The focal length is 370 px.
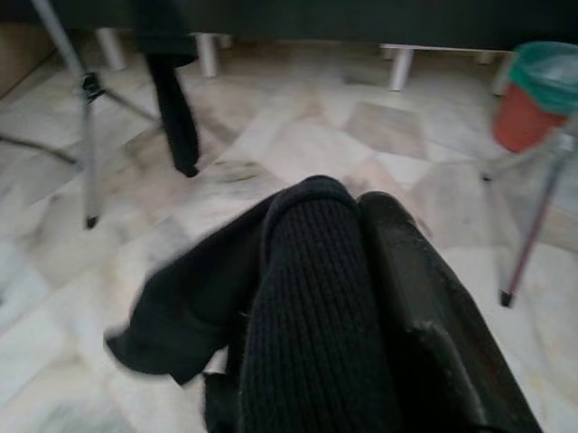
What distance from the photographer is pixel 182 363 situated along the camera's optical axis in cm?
18.6

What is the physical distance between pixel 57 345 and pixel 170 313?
86.4 centimetres

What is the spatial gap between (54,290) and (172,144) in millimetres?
464

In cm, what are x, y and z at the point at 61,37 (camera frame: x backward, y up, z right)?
(-85.0, 41.1, -53.0)

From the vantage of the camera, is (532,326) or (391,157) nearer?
(532,326)

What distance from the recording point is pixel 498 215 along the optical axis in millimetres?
1045

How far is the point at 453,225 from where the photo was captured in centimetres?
102.1

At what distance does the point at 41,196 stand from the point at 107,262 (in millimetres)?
355

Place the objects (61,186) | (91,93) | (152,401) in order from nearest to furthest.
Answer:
(152,401) < (91,93) < (61,186)

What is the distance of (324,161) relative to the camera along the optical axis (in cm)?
118.7

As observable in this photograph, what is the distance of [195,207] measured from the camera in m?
1.067

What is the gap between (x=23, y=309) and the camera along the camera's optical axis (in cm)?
87.8

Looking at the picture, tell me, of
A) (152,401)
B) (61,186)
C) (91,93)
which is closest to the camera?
(152,401)

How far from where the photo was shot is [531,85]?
1034mm

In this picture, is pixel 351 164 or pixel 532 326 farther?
pixel 351 164

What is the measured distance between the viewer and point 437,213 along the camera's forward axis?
1050 mm

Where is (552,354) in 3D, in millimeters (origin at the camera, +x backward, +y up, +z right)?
(-817, -313, 586)

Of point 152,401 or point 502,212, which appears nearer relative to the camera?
point 152,401

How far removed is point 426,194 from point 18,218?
1.186 meters

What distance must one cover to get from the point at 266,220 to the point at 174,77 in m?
0.835

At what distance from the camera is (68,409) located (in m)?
0.752

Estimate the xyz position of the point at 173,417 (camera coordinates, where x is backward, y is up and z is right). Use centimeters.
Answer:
(-73.7, -41.0, -23.3)

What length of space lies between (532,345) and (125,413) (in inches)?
35.07
